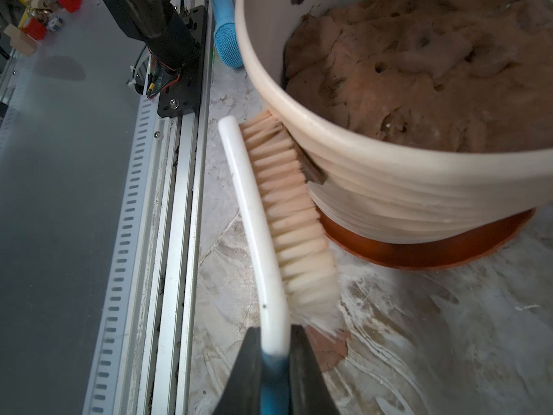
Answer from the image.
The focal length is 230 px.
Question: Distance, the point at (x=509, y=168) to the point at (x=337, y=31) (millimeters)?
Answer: 134 millimetres

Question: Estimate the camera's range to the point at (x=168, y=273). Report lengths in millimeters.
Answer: 285 millimetres

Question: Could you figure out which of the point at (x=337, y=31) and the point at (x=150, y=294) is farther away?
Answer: the point at (x=150, y=294)

